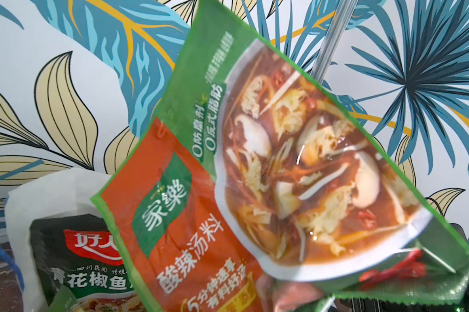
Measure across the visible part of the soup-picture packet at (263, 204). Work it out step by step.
Real size ≈ 12.5 cm
Edge pixels: (146, 307), (358, 122)
Apparent size = √((358 − 146)² + (307 − 122)²) = 281 px
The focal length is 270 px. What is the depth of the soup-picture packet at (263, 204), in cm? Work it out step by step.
Depth = focal length × real size ÷ apparent size = 270 × 12.5 ÷ 281 = 12.0 cm
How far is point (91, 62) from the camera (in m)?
0.453
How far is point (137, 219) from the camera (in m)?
0.143
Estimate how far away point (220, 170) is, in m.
0.129
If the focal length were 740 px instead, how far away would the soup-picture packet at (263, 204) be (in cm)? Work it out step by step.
Depth = focal length × real size ÷ apparent size = 740 × 12.5 ÷ 281 = 32.9 cm
